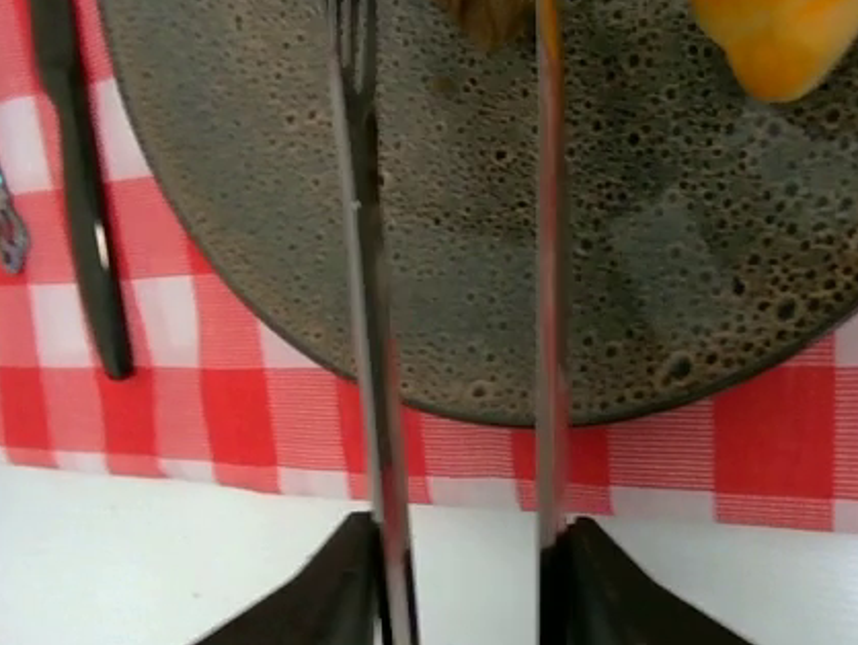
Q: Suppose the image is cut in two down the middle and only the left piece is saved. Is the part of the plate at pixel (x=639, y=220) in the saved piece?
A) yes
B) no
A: B
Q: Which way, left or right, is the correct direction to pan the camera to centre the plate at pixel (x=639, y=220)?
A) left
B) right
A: B
